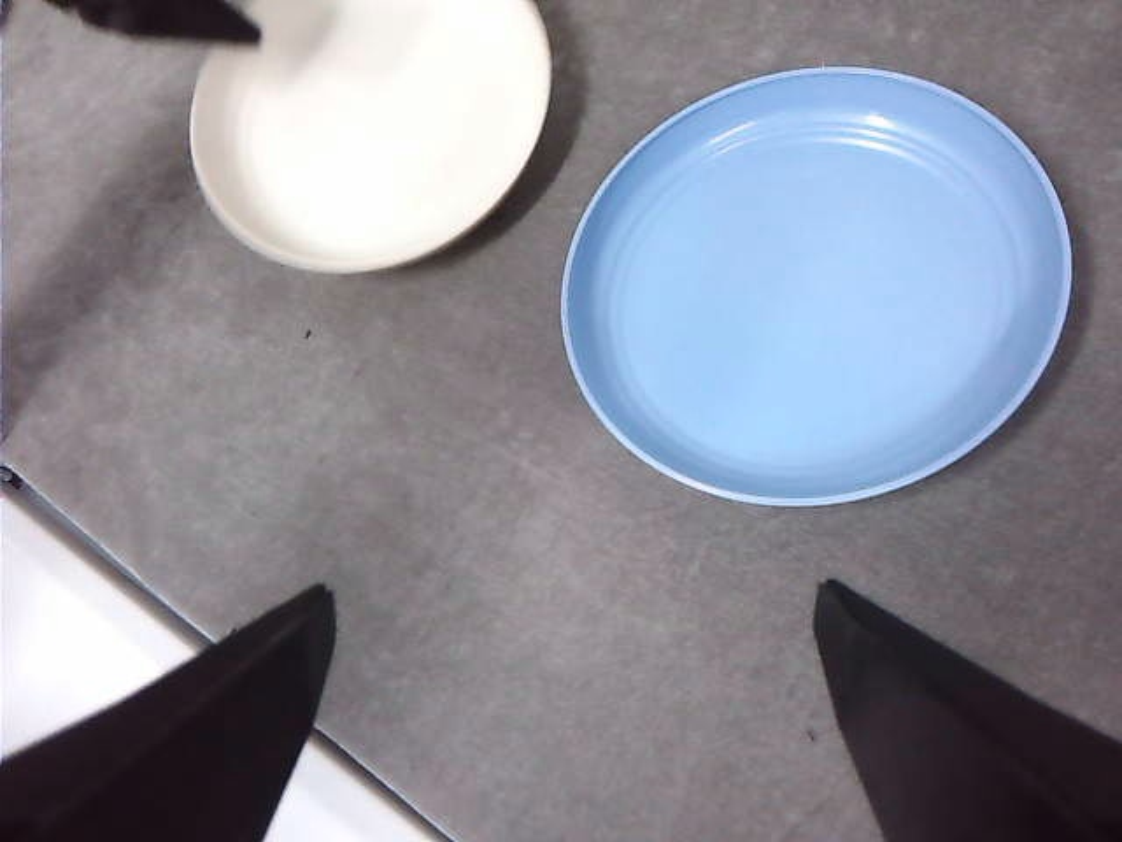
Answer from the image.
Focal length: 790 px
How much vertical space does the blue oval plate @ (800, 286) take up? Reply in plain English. As it sits, the blue oval plate @ (800, 286) is 2.1 cm tall.
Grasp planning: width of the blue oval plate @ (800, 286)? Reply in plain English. Side to side, the width of the blue oval plate @ (800, 286) is about 19.8 cm.
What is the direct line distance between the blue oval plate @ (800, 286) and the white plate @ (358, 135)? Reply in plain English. The distance of the blue oval plate @ (800, 286) from the white plate @ (358, 135) is about 26.7 cm.
